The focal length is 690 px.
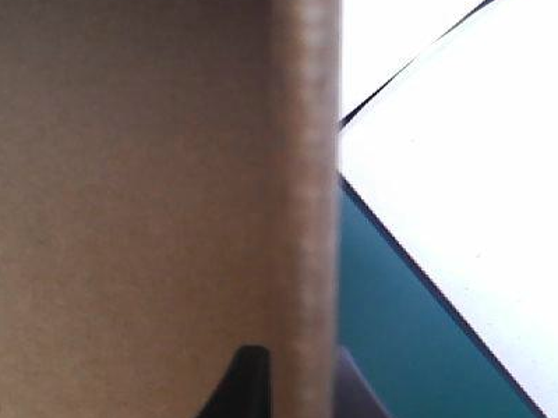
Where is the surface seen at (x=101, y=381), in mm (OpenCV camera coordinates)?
(-46, 45, 181)

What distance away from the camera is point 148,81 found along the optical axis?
0.561ft

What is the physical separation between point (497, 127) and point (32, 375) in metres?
0.186

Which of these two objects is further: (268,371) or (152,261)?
(152,261)

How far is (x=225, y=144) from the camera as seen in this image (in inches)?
6.78

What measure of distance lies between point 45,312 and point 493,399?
143mm

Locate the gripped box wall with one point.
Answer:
(304, 192)

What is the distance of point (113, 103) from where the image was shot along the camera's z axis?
17.2cm

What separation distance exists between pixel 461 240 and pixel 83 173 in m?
0.156

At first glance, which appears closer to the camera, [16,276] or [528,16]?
[16,276]

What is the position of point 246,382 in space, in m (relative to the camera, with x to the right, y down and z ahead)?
(-0.005, 0.026, 0.102)

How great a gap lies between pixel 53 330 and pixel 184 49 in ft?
0.262

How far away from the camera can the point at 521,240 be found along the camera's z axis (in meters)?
0.272

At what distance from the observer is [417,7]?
25.4 cm

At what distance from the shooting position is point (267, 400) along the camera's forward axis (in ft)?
0.320

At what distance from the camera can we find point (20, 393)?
0.183 m

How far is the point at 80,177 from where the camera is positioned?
0.175 meters

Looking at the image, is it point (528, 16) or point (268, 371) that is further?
point (528, 16)
